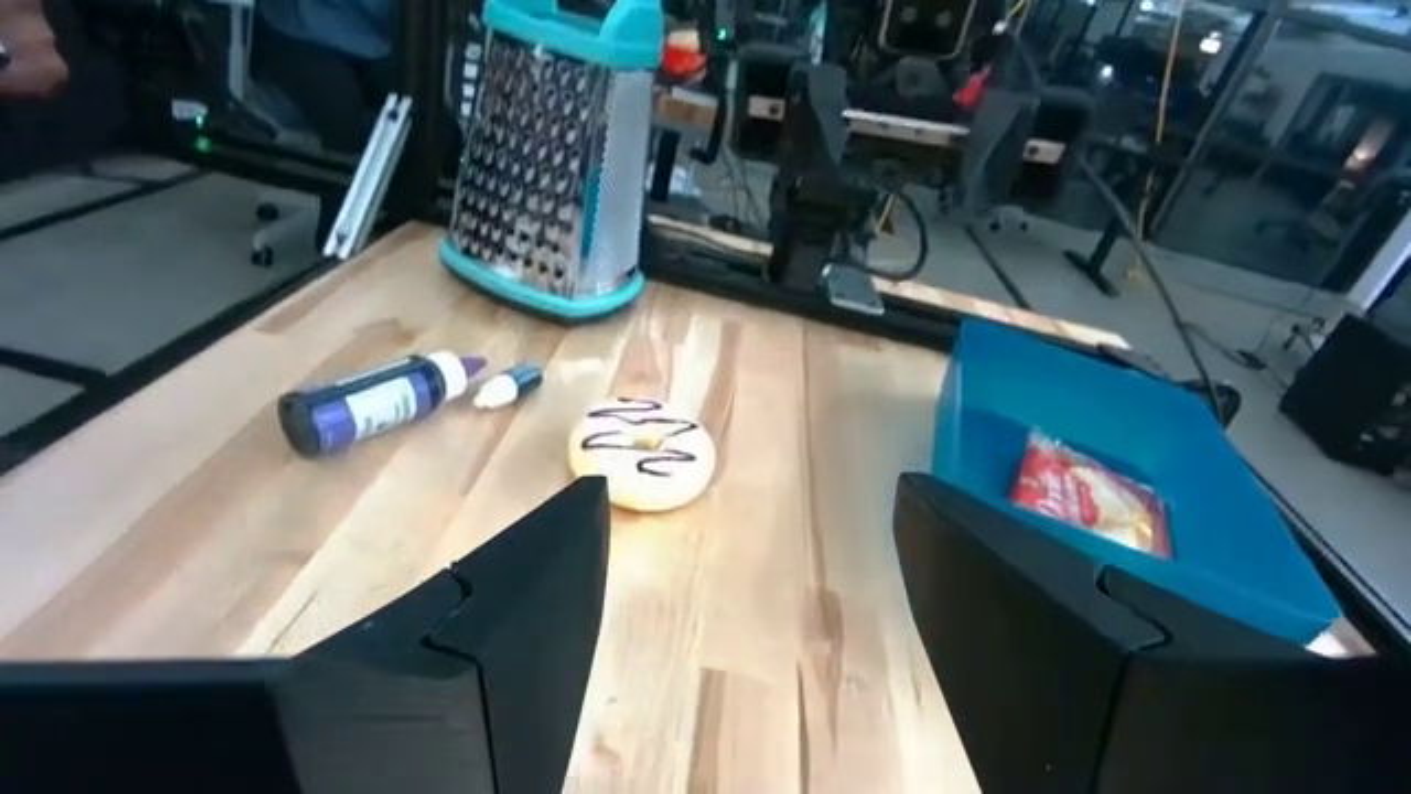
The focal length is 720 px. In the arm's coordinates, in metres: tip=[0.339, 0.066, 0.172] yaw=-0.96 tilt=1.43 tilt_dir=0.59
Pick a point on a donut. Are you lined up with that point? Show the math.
Donut: pixel (640, 444)
Spot straight below the gripper: below the image
Error right in the image: about -0.019 m
Error up in the image: about 0.243 m
Image right, in the arm's axes = (cos(yaw), sin(yaw)) = (cos(-0.96), sin(-0.96)) = (0.574, -0.819)
Image up, in the arm's axes = (-sin(yaw), cos(yaw)) = (0.819, 0.574)
Move = error right * image right + error up * image up = -0.019 * (0.574, -0.819) + 0.243 * (0.819, 0.574) = (0.188, 0.155) m
Goal = tip + move = (0.339, 0.066) + (0.188, 0.155) = (0.527, 0.221) m
Length of the move = sqrt(0.188^2 + 0.155^2) = 0.244 m
Lined up (within 0.02 m)? 0.244 >= 0.02, so no
